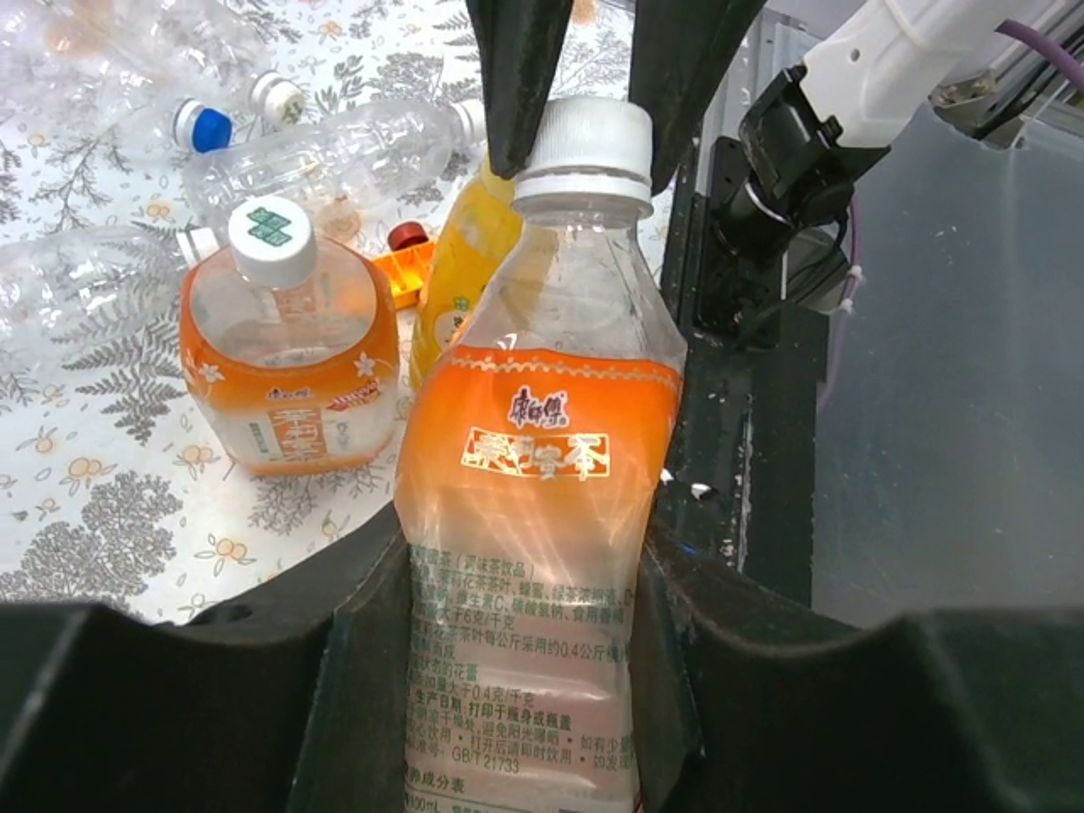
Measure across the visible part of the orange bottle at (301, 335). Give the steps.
Real size ≈ 8.9 cm
Opposite edges: (182, 335), (397, 335)
Size in pixels = 397 - 182 = 215 px
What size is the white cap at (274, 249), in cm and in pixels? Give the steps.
Real size ≈ 3.3 cm
Opposite edges: (262, 198), (284, 286)
Size in pixels = √((284 - 262)² + (286 - 198)²) = 91 px
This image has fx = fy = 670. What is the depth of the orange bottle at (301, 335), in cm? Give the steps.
Distance = focal length · real size / size in pixels = 670 · 8.9 / 215 = 27.7 cm
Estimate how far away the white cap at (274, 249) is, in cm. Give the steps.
Distance = focal length · real size / size in pixels = 670 · 3.3 / 91 = 24.3 cm
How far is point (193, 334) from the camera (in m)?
0.272
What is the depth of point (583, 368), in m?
0.110
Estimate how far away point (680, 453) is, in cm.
47.5
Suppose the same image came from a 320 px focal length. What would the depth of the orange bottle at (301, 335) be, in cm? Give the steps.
Distance = focal length · real size / size in pixels = 320 · 8.9 / 215 = 13.2 cm
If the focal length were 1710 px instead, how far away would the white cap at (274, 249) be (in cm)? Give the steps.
Distance = focal length · real size / size in pixels = 1710 · 3.3 / 91 = 62.0 cm
